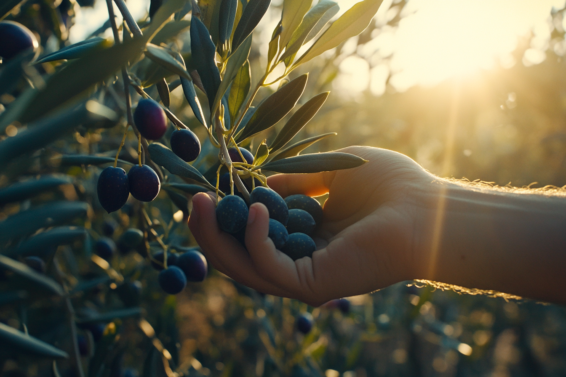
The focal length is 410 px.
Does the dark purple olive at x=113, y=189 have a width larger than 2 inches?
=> no
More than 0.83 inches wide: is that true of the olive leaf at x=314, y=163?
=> no
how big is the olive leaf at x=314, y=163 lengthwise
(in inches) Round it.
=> Measured along its longest side, the olive leaf at x=314, y=163 is about 2 inches.
